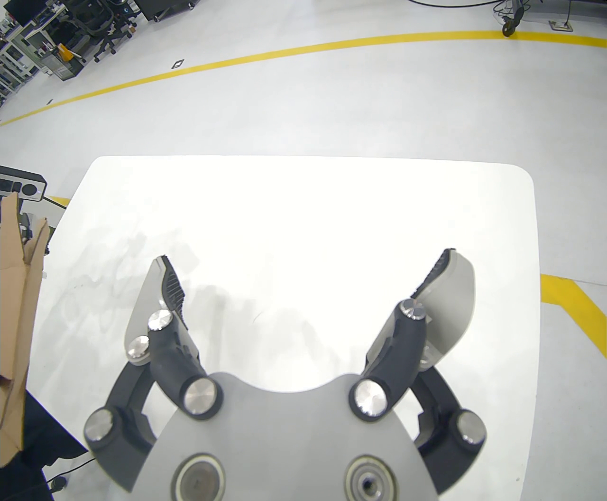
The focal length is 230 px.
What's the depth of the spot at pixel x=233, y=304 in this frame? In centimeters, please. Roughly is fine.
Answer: approx. 36 cm
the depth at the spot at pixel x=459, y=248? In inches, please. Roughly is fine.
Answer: approx. 11 in
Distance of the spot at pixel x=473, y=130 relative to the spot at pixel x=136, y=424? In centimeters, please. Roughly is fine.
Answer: approx. 140 cm
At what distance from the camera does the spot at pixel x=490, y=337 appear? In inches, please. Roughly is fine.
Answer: approx. 10 in
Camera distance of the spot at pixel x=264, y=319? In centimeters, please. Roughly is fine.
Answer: approx. 34 cm
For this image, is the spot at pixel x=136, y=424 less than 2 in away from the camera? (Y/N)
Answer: N
